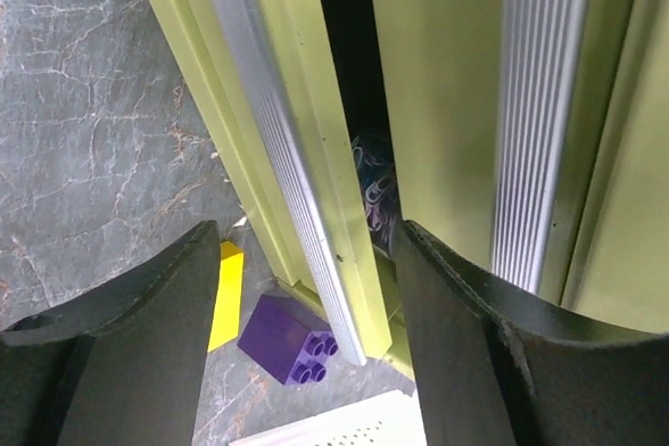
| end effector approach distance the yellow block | 31 millimeters |
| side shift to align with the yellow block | left: 35 millimeters |
